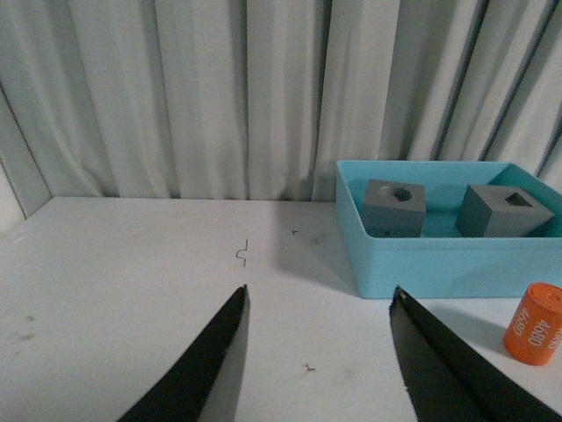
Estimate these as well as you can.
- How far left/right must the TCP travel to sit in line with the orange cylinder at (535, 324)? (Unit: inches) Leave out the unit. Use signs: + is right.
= 9.8
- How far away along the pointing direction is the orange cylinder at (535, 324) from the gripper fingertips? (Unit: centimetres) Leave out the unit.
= 17.2
